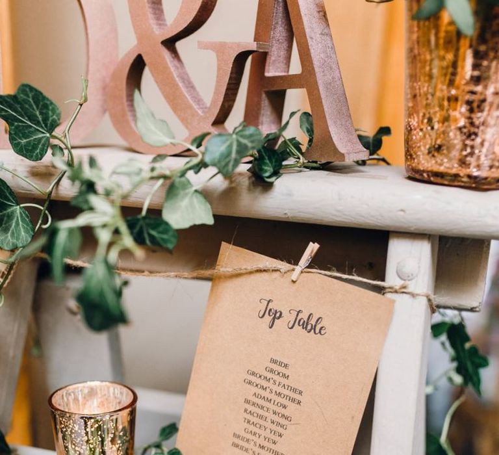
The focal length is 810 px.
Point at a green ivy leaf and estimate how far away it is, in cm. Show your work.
Location: (466, 356)
Endpoints: (454, 324), (481, 394)
Apparent size = sqrt((481 - 454)^2 + (394 - 324)^2) = 75 px
Actual size: about 7.3 cm
Distance from the camera = focal length * actual size / apparent size = 810 * 7.3 / 75 = 78.8 cm
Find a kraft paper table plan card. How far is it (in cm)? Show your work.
Location: (282, 363)
Endpoints: (194, 454), (354, 286)
Apparent size = sqrt((354 - 194)^2 + (454 - 286)^2) = 232 px
Actual size: about 17.2 cm
Distance from the camera = focal length * actual size / apparent size = 810 * 17.2 / 232 = 60.1 cm
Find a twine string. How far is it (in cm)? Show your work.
Location: (263, 269)
Endpoints: (36, 256), (432, 295)
Apparent size = sqrt((432 - 36)^2 + (295 - 256)^2) = 398 px
Actual size: about 30.0 cm
Distance from the camera = focal length * actual size / apparent size = 810 * 30.0 / 398 = 61.1 cm
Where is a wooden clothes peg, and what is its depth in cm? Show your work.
Location: (305, 260)
Endpoints: (292, 281), (316, 243)
Apparent size = sqrt((316 - 292)^2 + (281 - 243)^2) = 45 px
Actual size: about 3.3 cm
Distance from the camera = focal length * actual size / apparent size = 810 * 3.3 / 45 = 59.4 cm
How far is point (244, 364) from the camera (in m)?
0.614
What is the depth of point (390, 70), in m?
0.816
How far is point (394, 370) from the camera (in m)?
0.582
